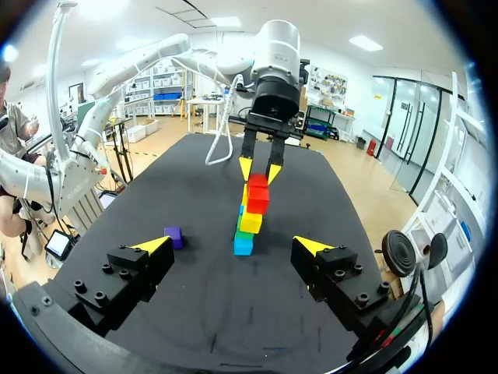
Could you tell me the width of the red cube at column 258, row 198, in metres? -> about 0.030 metres
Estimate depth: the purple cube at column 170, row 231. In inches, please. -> about 10.7 inches
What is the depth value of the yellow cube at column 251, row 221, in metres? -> about 0.243 metres
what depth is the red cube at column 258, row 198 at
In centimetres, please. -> about 23.7 centimetres
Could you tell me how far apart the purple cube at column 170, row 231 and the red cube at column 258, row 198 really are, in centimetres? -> about 17.1 centimetres
